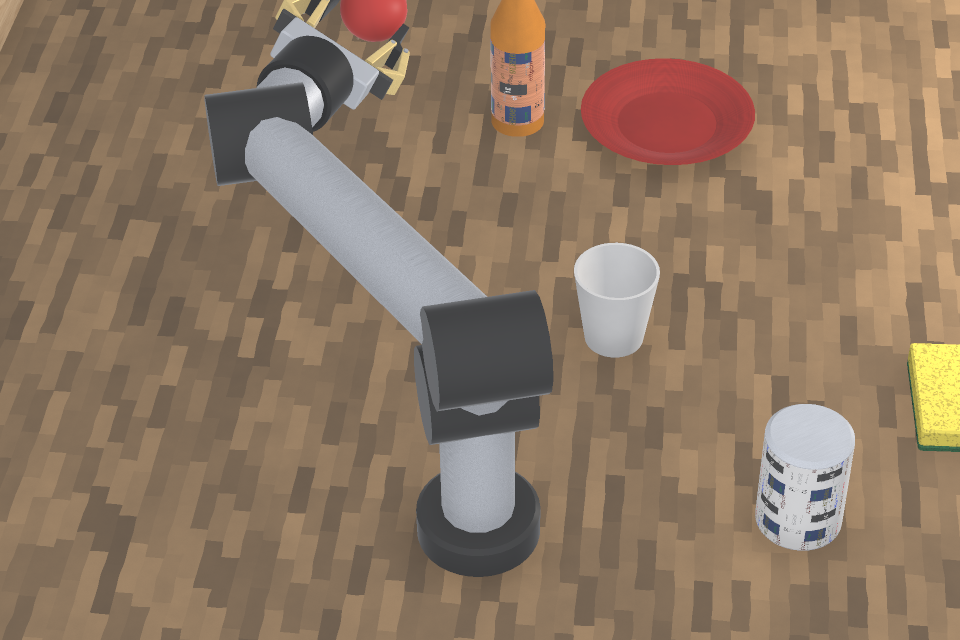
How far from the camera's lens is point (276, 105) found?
1.802 m

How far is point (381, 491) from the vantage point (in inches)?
71.73

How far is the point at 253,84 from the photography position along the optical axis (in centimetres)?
225.4

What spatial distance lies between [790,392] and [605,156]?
378 mm

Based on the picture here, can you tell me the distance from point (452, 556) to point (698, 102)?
2.273ft

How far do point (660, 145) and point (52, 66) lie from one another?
674 mm

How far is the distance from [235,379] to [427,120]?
42.2 centimetres

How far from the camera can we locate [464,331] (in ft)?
5.057

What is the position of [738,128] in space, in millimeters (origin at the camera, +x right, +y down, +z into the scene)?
(269, -199, 2164)

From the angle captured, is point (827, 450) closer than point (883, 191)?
Yes

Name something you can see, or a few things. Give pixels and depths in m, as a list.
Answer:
- cup (615, 296): 1.962 m

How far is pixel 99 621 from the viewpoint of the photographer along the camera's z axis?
5.645 feet

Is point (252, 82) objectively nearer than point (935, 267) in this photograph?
No

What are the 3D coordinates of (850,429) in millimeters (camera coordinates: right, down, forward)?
(306, 90, 1719)

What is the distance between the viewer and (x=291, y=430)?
1.877 meters

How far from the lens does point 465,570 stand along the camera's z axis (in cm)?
174.1

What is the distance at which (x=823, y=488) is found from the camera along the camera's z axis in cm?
171.0

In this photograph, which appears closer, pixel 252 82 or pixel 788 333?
pixel 788 333
